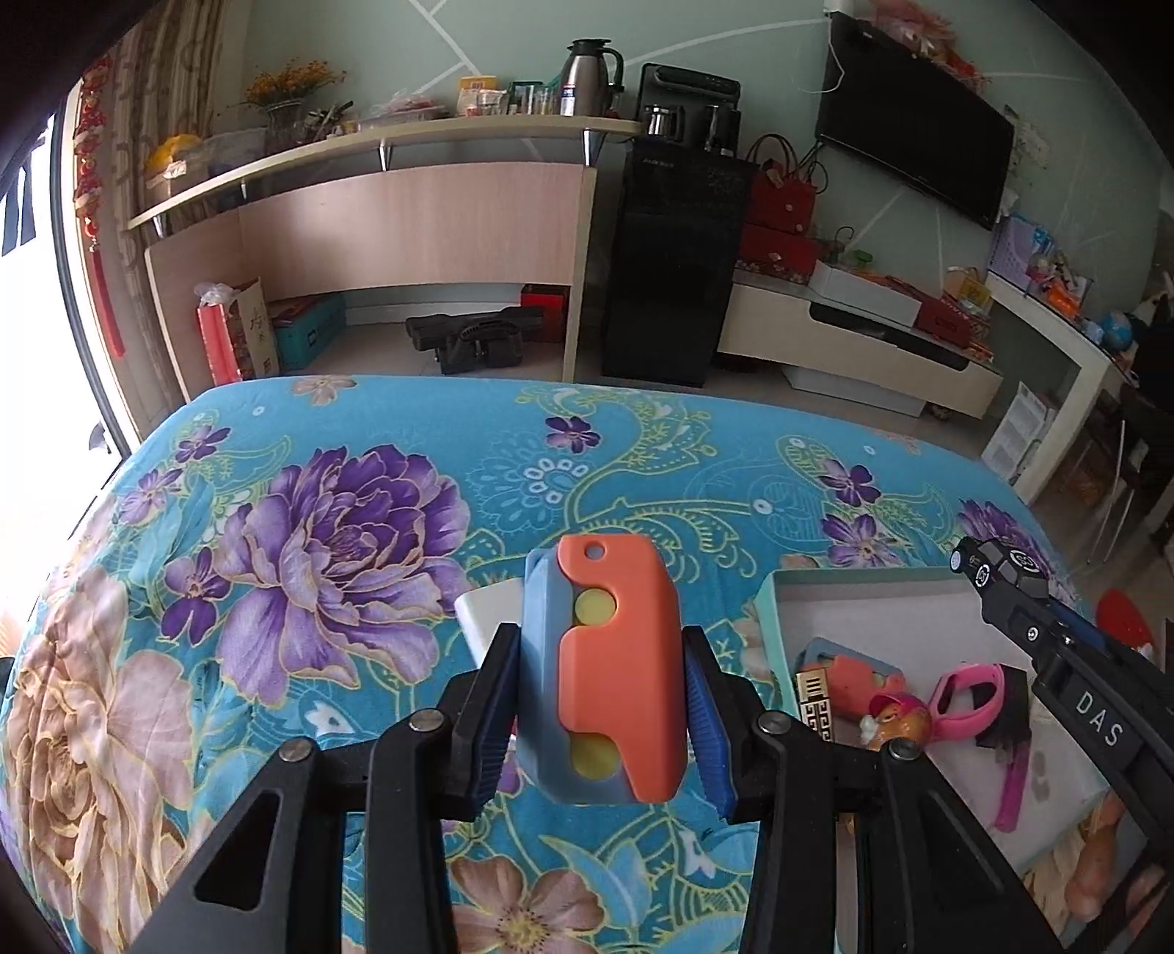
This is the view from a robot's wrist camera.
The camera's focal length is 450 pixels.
(1) Sharing only one half of the picture, left or right, which half would mostly show the floral cloth at pixel (x=331, y=514)? Return JSON.
Solution: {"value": "left"}
(2) Suppose the image is mirrored across its horizontal midline. Is the floral cloth at pixel (x=331, y=514) then left or right of centre? Return JSON.
Solution: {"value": "left"}
